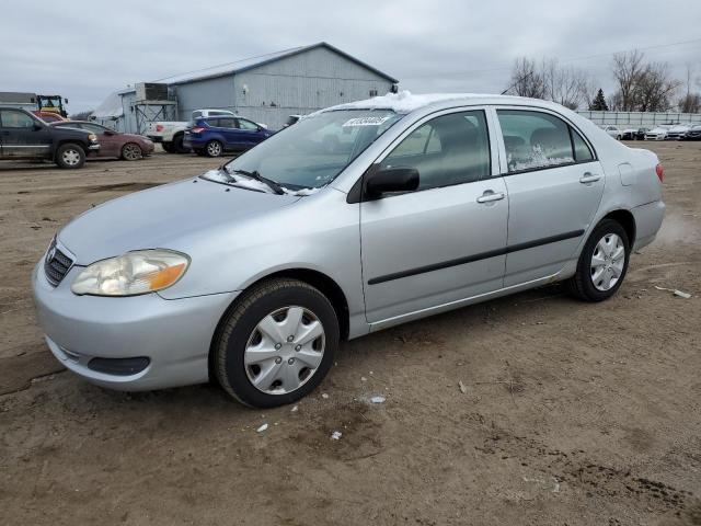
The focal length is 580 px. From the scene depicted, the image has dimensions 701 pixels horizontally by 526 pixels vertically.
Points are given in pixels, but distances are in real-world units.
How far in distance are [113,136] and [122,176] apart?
5.09 m

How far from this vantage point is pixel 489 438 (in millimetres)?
2826

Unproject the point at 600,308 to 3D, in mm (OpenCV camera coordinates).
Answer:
(1996, 362, 4598)

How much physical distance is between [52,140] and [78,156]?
79cm

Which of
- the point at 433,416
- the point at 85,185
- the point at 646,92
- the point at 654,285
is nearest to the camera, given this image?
the point at 433,416

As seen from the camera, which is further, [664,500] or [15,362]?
[15,362]

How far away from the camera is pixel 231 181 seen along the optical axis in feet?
12.1

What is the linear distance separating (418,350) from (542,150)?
1688 mm

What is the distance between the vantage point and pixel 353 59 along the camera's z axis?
126ft

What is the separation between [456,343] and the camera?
3.94 meters

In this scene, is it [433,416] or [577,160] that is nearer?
[433,416]

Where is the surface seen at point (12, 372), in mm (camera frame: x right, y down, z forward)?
(-2041, 658, 3482)

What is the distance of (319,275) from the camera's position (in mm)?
3111

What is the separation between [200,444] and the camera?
279 cm

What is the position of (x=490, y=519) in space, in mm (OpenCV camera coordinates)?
(553, 1018, 2285)

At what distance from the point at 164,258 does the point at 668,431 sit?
8.59ft

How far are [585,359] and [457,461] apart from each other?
1.49 metres

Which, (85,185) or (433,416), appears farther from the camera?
(85,185)

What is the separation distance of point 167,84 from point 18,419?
41577mm

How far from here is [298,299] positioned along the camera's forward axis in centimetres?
297

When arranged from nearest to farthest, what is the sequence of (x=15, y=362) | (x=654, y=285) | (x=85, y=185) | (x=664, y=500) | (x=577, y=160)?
(x=664, y=500), (x=15, y=362), (x=577, y=160), (x=654, y=285), (x=85, y=185)

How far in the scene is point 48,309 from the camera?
9.28 ft

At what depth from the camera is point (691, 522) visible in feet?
7.43
